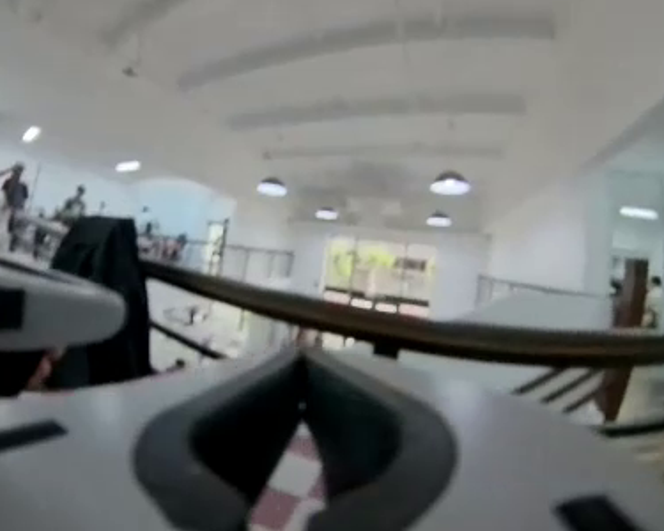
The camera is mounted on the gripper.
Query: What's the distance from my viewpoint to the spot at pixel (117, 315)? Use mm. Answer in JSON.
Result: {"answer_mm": 114}
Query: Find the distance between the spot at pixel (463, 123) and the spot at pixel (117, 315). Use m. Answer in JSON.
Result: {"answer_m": 4.697}
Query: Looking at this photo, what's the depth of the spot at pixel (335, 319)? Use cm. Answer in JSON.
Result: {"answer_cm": 60.8}
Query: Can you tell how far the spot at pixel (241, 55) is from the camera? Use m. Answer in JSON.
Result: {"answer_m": 2.760}
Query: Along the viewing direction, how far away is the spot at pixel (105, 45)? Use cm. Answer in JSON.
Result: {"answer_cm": 206.7}
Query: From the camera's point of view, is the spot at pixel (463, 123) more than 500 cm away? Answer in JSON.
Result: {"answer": false}
